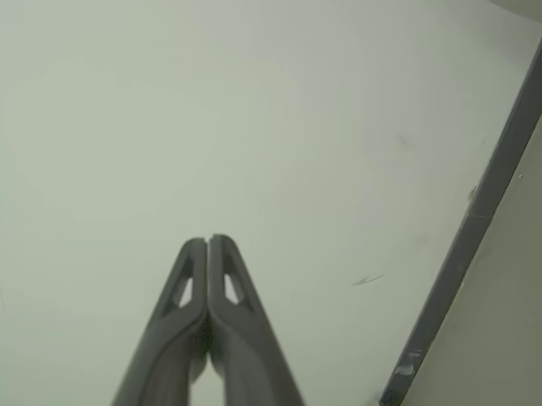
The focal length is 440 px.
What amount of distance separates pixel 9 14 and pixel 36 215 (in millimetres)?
309

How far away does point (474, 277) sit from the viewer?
883 mm

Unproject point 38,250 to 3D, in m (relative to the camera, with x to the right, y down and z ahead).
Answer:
(-0.421, 0.081, 0.740)

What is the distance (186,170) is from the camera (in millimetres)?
736

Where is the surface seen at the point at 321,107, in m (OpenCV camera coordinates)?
(0.073, -0.144, 0.736)

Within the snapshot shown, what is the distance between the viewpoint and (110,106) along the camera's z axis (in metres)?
0.67

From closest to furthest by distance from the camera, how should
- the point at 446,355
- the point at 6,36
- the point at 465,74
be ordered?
the point at 6,36 < the point at 465,74 < the point at 446,355

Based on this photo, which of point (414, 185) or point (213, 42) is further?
point (414, 185)

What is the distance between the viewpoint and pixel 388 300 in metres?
0.92

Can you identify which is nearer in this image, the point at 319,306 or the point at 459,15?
the point at 459,15

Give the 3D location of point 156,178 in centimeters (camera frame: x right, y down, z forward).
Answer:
(-19.2, -4.3, 73.3)

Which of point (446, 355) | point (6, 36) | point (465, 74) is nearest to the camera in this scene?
point (6, 36)

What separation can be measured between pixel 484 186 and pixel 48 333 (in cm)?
86.2

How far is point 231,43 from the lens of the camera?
67.0cm

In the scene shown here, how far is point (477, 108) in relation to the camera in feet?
2.56

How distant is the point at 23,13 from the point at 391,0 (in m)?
0.51

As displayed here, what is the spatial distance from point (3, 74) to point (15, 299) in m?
0.42

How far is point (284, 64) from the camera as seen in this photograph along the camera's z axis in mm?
697

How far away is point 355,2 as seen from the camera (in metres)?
0.68

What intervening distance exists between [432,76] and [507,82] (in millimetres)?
121

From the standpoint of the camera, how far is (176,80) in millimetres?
675

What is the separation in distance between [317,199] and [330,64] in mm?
217

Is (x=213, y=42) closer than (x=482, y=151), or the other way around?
(x=213, y=42)
